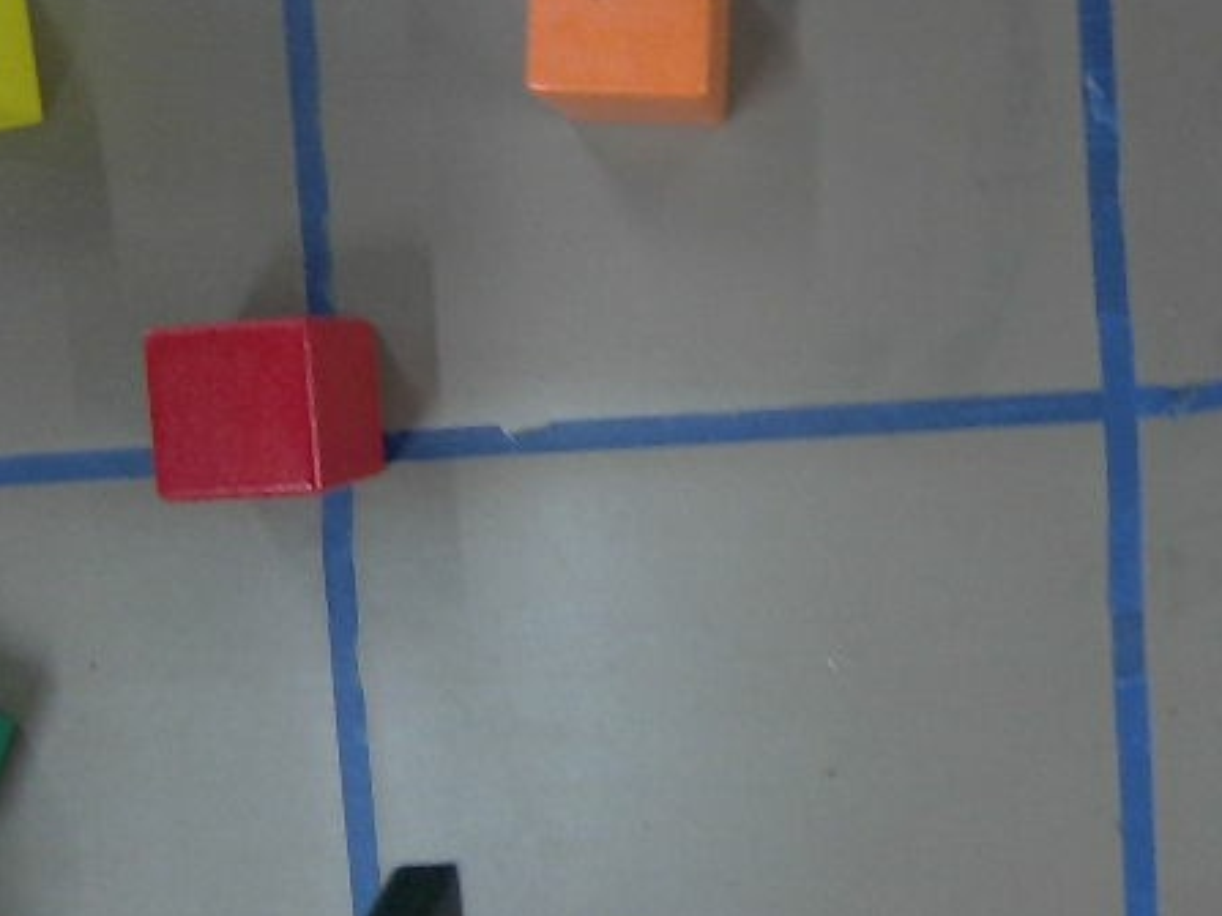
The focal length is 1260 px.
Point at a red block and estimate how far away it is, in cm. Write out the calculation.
Location: (263, 406)
Endpoints: (152, 415), (379, 401)
Apparent size = sqrt((379 - 152)^2 + (415 - 401)^2) = 227 px
Real size: about 6.4 cm
Distance from the camera = focal length * real size / apparent size = 1260 * 6.4 / 227 = 35.5 cm
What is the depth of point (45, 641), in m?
0.41
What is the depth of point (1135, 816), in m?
0.39
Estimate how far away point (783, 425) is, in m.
0.39
